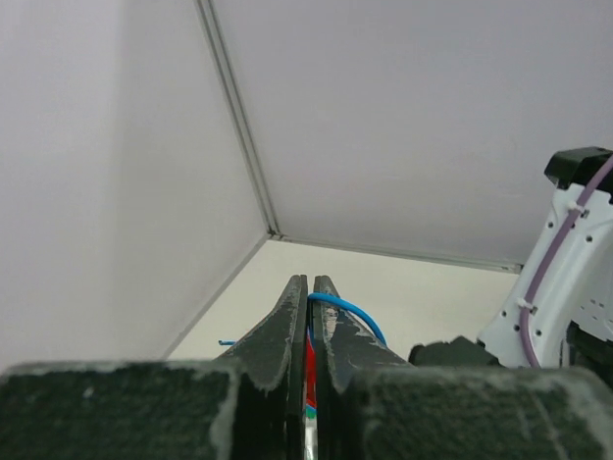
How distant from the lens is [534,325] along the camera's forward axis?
14.65 inches

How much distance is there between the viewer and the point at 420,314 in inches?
32.52

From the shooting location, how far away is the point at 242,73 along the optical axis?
96.1 cm

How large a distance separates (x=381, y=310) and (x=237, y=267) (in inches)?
15.99

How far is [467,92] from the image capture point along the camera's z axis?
2.538ft

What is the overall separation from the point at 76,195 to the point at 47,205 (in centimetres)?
4.9

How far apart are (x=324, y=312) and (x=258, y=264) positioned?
977 mm

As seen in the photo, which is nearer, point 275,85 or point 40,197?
point 40,197

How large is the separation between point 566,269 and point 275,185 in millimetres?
829

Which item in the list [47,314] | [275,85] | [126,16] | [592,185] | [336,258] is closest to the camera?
[592,185]

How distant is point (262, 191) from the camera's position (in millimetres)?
1136

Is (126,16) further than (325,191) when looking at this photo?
No

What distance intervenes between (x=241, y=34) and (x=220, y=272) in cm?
54.2

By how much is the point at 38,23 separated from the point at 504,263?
959 mm

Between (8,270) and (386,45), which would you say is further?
(386,45)

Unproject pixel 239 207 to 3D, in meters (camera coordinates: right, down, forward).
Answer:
(-0.169, -0.057, 1.085)

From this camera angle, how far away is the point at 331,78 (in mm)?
877

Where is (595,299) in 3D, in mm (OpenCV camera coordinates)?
(353, 85, 505)

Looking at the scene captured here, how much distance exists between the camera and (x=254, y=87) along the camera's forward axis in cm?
97.1

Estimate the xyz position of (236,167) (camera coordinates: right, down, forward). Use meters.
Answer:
(-0.173, -0.156, 1.059)

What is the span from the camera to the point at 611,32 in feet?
2.061

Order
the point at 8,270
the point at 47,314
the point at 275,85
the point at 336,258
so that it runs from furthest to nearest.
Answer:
1. the point at 336,258
2. the point at 275,85
3. the point at 47,314
4. the point at 8,270

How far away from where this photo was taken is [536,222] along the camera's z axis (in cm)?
85.9
